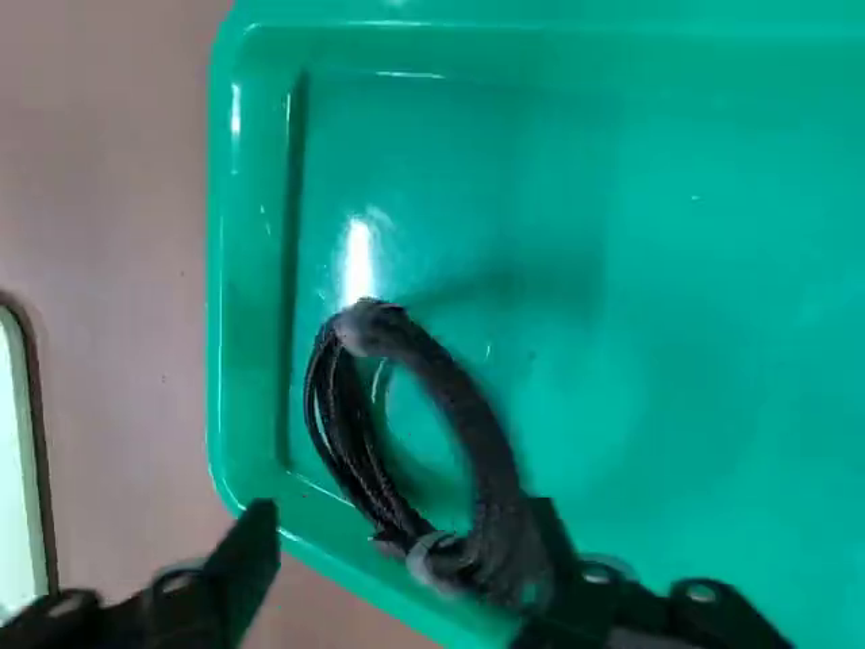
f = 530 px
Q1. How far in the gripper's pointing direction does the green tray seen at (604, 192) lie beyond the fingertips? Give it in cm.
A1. approx. 4.6 cm

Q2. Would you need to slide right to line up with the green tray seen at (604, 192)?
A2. yes

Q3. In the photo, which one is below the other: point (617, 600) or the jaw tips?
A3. point (617, 600)

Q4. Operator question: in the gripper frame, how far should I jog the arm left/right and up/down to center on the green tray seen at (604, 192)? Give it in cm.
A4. right: 7.0 cm, up: 9.9 cm

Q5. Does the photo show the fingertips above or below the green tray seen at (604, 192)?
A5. below

